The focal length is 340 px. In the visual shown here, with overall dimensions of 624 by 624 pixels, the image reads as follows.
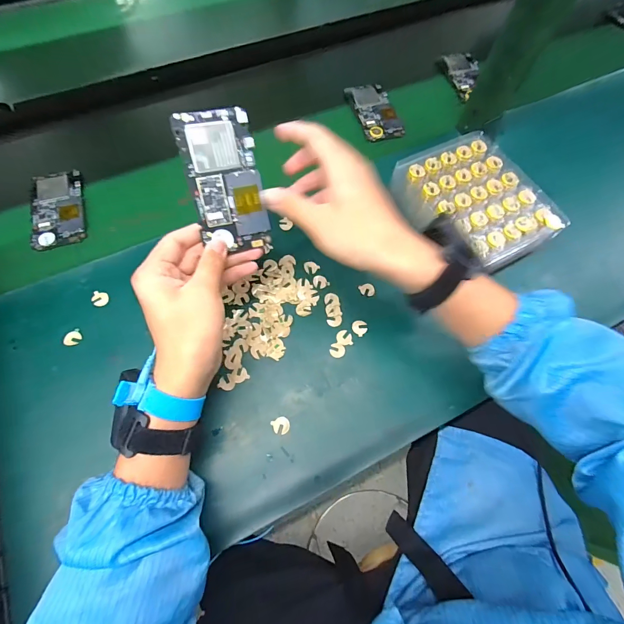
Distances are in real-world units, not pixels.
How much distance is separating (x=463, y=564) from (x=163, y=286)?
467mm

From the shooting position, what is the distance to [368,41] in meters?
0.865

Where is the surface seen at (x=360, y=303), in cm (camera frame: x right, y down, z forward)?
(5.9, -1.0, 41.5)

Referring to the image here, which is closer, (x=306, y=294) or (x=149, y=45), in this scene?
(x=306, y=294)

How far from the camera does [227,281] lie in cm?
34.5

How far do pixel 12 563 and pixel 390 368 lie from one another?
1.348 feet

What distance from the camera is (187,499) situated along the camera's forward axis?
28.7 cm

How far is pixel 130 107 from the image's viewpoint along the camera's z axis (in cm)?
93.9

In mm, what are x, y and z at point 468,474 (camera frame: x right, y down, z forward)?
(223, 233, 483)

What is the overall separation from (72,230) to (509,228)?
556mm

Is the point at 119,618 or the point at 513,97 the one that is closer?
the point at 119,618

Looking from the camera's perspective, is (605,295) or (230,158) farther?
(605,295)

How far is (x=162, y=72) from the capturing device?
924mm

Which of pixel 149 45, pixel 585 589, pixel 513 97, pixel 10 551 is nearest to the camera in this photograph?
pixel 10 551

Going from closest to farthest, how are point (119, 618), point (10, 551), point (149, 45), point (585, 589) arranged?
point (119, 618) → point (10, 551) → point (585, 589) → point (149, 45)

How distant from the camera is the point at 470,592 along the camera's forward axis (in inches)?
14.71

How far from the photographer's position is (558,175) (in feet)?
1.832

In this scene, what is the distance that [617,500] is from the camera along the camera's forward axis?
238mm

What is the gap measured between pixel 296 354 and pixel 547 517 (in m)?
0.398

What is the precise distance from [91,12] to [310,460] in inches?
43.10

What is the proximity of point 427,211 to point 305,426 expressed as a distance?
297 mm

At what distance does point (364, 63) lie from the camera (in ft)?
2.950

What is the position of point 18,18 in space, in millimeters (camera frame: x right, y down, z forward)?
(-650, -650, 746)
